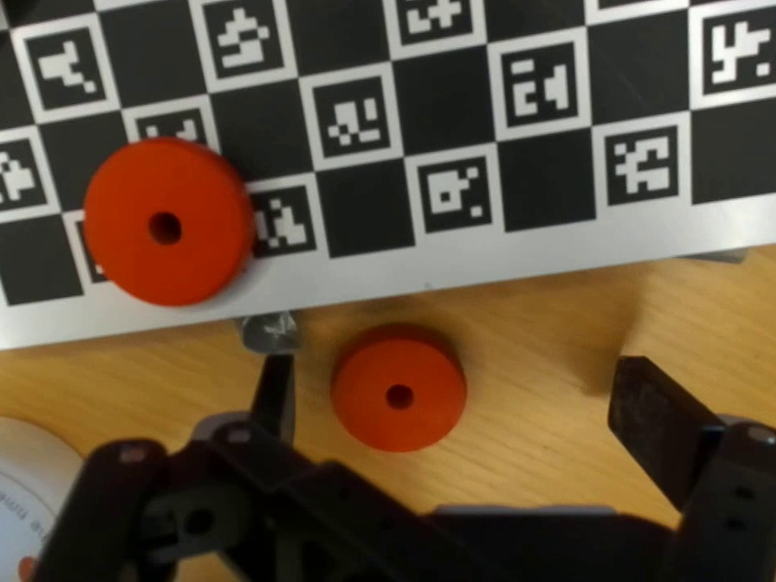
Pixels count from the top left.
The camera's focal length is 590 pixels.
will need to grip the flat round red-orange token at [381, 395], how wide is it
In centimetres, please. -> ~3.6 cm
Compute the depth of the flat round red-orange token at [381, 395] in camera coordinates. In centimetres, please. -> ~16.0 cm
